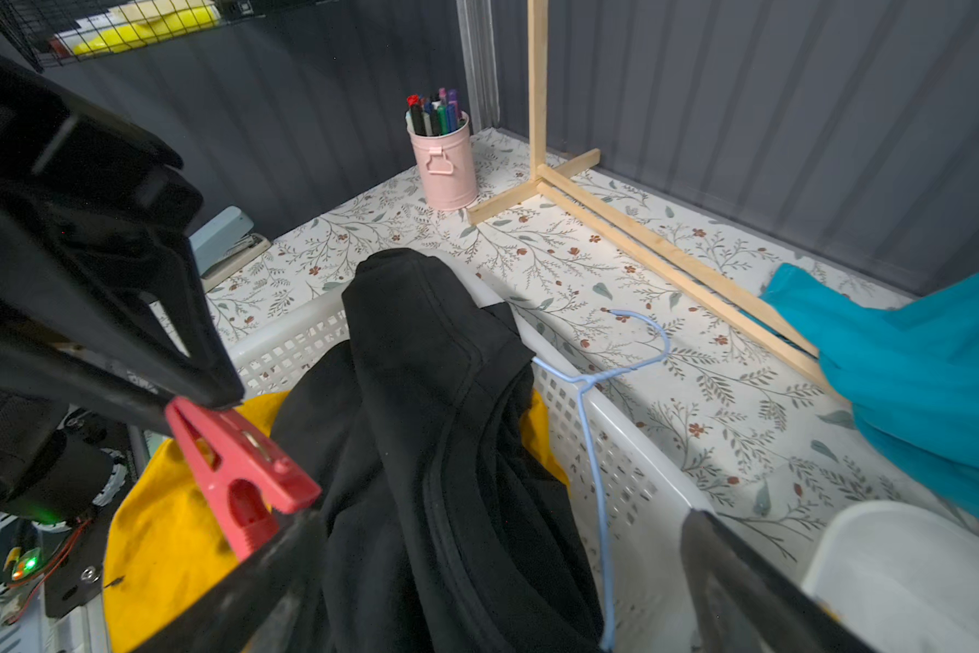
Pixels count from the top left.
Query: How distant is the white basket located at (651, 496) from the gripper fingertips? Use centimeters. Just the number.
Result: 17.8
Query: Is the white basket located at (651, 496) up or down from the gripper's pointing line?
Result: down
